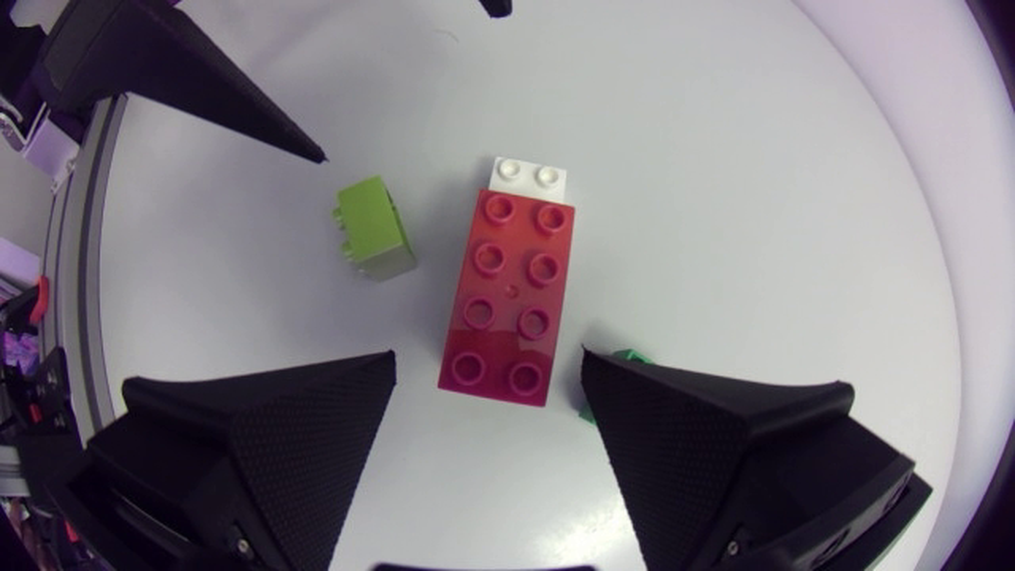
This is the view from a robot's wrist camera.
### Could you tell me whether the long red brick at pixel <511, 294> would fit into a gap 50mm wide?
[A] No [B] Yes
[B]

### Estimate the physical length of the long red brick at pixel <511, 294> from the picture.
[A] 31mm [B] 64mm
[B]

### Between the long red brick at pixel <511, 294> and the white brick at pixel <528, 172>, what's closest to the camera?
[A] the long red brick [B] the white brick
[A]

### What's the distance to the loose lime brick at pixel <373, 230> from the camera position?
[A] 420mm [B] 126mm [C] 230mm
[B]

